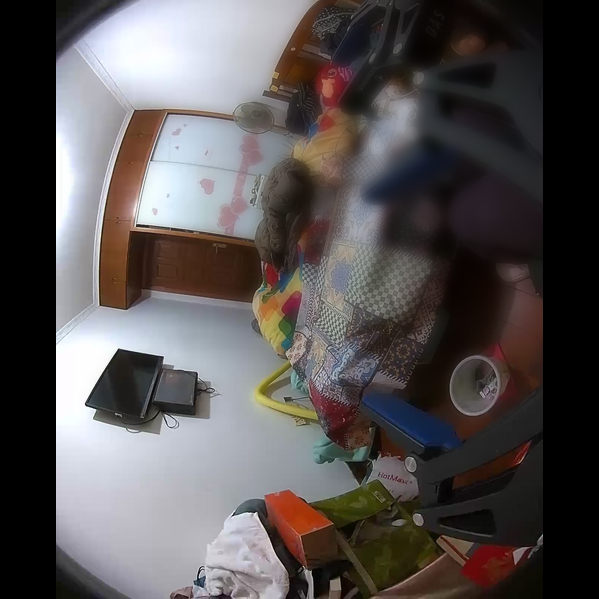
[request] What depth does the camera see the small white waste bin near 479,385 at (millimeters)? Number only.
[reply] 580
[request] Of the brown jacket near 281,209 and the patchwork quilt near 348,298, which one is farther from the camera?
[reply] brown jacket
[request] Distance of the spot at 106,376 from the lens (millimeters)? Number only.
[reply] 1120
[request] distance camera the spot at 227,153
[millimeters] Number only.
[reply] 2180
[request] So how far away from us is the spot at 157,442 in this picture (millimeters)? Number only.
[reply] 925
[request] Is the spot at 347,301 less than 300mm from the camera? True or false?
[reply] false
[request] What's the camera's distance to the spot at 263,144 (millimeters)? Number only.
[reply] 2266
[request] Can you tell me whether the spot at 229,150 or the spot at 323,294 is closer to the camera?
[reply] spot at 323,294
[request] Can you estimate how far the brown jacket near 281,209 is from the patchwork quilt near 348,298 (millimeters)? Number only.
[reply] 509
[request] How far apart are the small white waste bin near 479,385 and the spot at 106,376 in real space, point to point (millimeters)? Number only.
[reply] 2061
